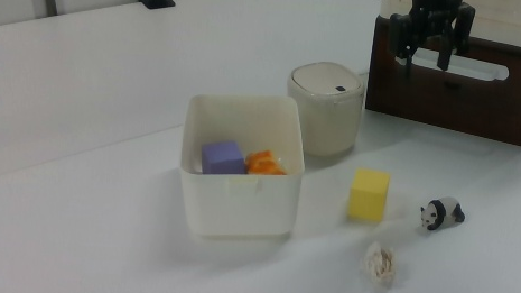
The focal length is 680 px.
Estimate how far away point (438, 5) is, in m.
0.965
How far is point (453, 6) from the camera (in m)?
0.971
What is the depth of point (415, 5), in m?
0.987
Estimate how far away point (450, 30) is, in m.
1.026
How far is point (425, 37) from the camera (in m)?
1.007
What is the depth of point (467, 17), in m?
1.036
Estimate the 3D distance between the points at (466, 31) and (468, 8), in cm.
3.7
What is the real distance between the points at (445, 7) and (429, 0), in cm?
2.4
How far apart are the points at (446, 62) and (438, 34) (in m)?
0.063
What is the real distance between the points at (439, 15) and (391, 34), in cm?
7.7
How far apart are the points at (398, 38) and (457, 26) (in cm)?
12.7
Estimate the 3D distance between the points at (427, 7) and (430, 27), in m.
0.036
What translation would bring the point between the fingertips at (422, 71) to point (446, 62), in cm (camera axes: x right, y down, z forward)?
3.7, -1.4, 0.3
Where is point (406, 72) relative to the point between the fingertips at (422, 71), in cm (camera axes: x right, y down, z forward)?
-2.9, 0.5, -3.4
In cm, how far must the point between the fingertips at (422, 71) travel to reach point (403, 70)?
4.7
